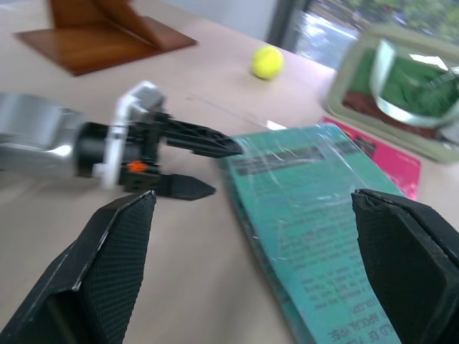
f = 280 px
The real width of the yellow ball @ (x=268, y=60) is roughly 6cm.
Measured from the camera, the farther of the pink book @ (x=399, y=165) and the yellow ball @ (x=268, y=60) is the yellow ball.
The real-world distance between the pink book @ (x=399, y=165) and the yellow ball @ (x=268, y=60) is approximately 29cm.
